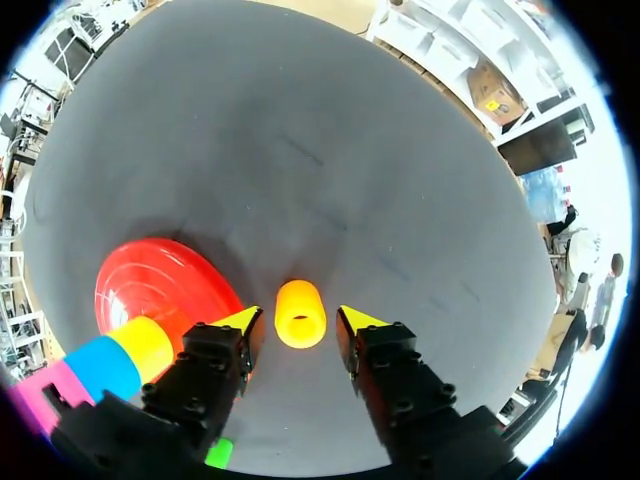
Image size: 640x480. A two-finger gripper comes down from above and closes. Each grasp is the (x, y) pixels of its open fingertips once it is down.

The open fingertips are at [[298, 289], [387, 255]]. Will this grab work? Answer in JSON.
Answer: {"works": false, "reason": "finger_hits_object"}

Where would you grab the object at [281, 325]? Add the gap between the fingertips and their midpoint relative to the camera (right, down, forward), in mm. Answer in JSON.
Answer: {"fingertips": [[261, 307], [338, 305]], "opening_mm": 49, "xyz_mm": [-5, 47, 129]}

